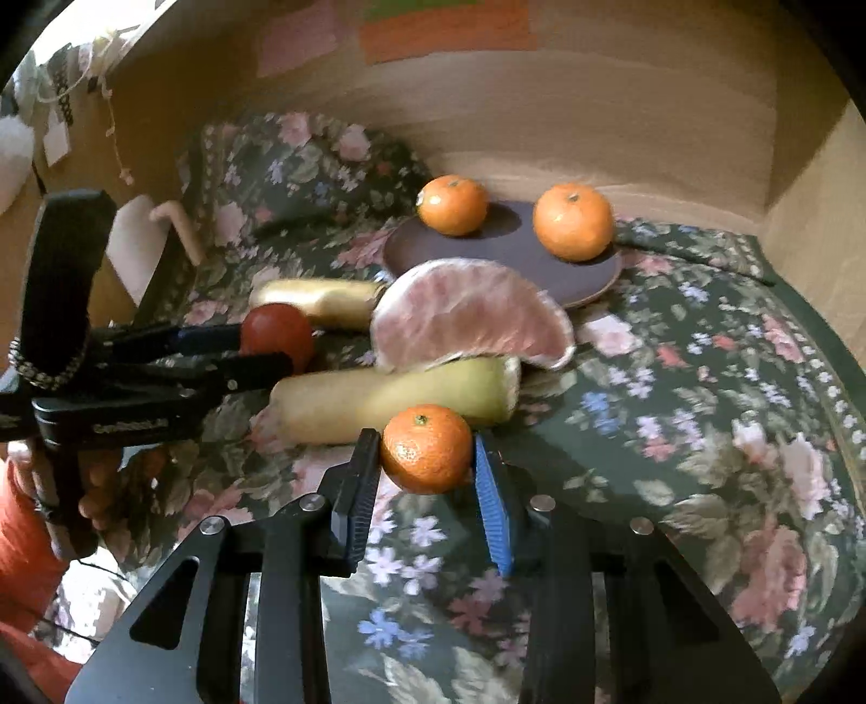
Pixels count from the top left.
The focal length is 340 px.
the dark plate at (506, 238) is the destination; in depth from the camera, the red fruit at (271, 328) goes farther
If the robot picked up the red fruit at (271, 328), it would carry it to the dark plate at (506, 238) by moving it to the right in the frame.
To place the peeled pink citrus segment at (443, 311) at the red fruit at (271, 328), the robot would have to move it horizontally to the left in the image.
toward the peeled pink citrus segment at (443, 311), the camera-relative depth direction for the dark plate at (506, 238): closer
